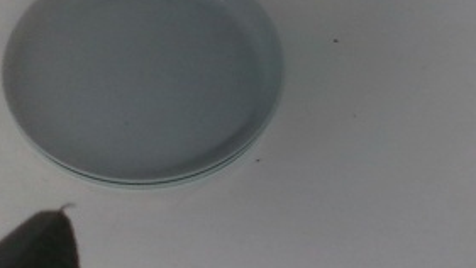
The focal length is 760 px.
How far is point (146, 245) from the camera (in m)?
0.468
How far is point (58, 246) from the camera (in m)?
0.108
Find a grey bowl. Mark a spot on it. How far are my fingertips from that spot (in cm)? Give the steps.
Where the fingertips would meet: at (318, 252), depth ≈ 11.9 cm
Grey bowl: at (139, 73), depth ≈ 53.9 cm
Forward = object depth − fingertip depth = 53.9 − 11.9 = 42.0 cm
Right of the fingertips ≈ -11.3 cm
Down from the fingertips ≈ -2.5 cm
Straight-line distance = √(forward² + right² + down²) = √(42.0² + (-11.3)² + (-2.5)²) = 43.6 cm
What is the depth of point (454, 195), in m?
0.510
